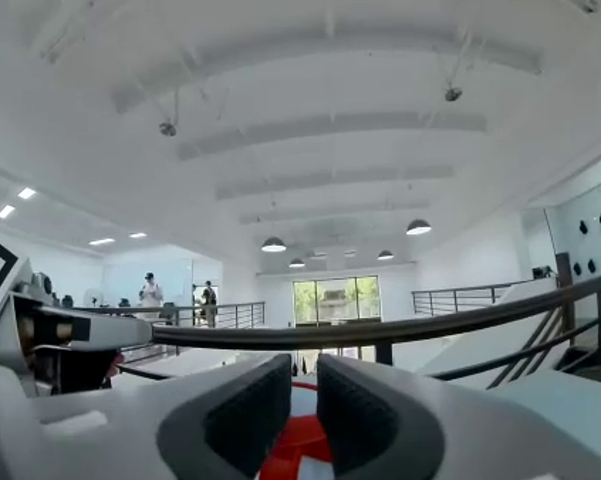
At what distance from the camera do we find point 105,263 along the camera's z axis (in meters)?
6.811

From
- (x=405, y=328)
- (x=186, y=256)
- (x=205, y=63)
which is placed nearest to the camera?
(x=405, y=328)

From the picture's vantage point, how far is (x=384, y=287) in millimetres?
8129

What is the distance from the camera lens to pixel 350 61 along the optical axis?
2337mm

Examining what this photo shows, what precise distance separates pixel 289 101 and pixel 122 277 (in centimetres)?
813.7

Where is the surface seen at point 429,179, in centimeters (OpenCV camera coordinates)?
(335.3, -159.7, 498.3)

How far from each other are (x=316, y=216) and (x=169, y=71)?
16.120 feet

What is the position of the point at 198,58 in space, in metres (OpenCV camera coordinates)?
(-1.263, -2.237, 2.062)

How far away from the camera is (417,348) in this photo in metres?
6.202

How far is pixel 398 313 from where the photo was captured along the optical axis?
25.616 feet

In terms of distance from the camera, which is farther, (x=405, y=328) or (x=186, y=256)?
(x=186, y=256)

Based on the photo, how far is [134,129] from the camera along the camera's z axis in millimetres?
2858

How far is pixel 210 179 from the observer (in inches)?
189.02

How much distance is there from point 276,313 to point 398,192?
6.204 meters

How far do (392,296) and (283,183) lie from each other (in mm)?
6180

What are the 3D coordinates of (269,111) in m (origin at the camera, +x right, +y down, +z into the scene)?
(-0.509, -2.078, 3.171)

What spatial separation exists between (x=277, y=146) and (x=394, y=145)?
236.5 centimetres

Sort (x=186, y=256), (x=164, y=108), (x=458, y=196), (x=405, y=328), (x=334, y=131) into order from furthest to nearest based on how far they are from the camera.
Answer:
(x=186, y=256) → (x=458, y=196) → (x=334, y=131) → (x=164, y=108) → (x=405, y=328)

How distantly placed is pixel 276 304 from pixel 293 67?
7.678 meters

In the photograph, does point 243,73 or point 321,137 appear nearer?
point 243,73

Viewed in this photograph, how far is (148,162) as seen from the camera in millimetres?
3728

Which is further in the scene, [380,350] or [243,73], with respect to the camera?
[243,73]

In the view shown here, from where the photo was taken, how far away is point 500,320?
65.1 cm
